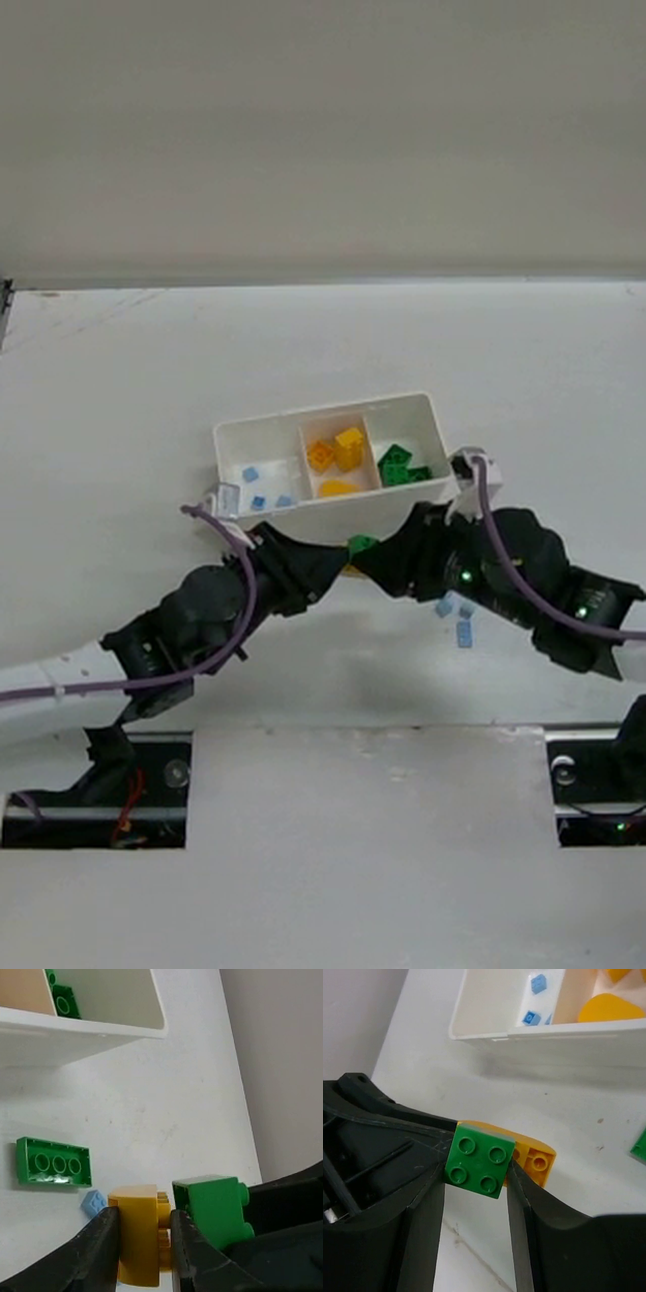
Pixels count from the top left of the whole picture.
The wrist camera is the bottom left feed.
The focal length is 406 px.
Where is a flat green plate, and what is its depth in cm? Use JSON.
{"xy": [53, 1163], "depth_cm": 29.0}
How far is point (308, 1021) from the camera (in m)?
0.704
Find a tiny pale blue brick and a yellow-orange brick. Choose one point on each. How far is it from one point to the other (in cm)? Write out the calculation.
Tiny pale blue brick: pixel (92, 1200), depth ≈ 32.4 cm
Yellow-orange brick: pixel (139, 1235), depth ≈ 14.4 cm
Offset in the image plane ≈ 5.0 cm
Depth offset = 32.4 − 14.4 = 18.0 cm
Total distance = √(offset in the image plane² + depth offset²) = √(5.0² + 18.0²) = 18.7 cm
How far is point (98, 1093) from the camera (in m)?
0.368
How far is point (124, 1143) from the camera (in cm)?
38.9
